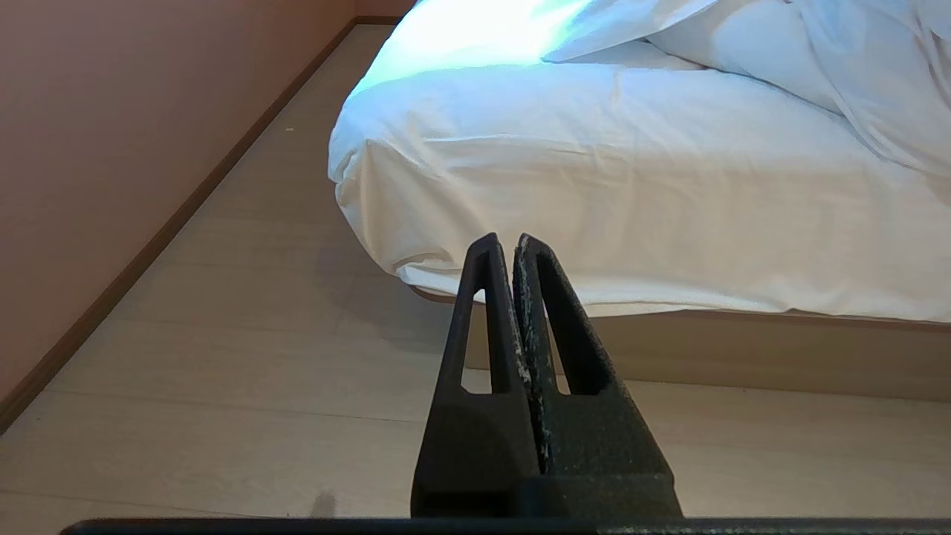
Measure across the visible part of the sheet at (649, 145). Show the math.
Real span ~ 38.6 cm
Edges: (631, 313), (660, 55)
Apparent span = sqrt((660 - 631)**2 + (313 - 55)**2) = 260 px
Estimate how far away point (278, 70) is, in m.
1.837
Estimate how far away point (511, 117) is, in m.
0.621
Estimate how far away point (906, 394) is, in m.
0.908
